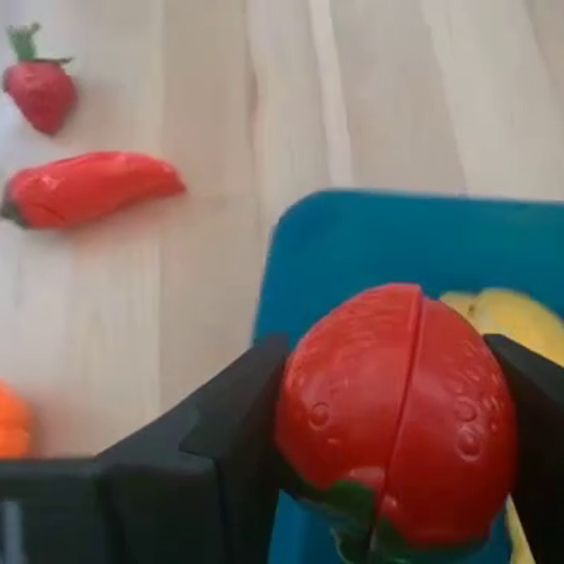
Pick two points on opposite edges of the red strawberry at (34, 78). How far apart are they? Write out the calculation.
Actual size ≈ 3.0 cm
Endpoints: (12, 99), (55, 60)
Apparent size = √((55 - 12)² + (99 - 60)²) = 58 px
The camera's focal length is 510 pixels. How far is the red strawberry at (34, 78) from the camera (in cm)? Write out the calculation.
Depth = focal length × actual size / apparent size = 510 × 3.0 / 58 = 26.4 cm
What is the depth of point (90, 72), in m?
0.28
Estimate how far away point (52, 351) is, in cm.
23.2
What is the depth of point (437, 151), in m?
0.23
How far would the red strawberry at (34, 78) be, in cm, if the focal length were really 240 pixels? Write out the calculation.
Depth = focal length × actual size / apparent size = 240 × 3.0 / 58 = 12.4 cm
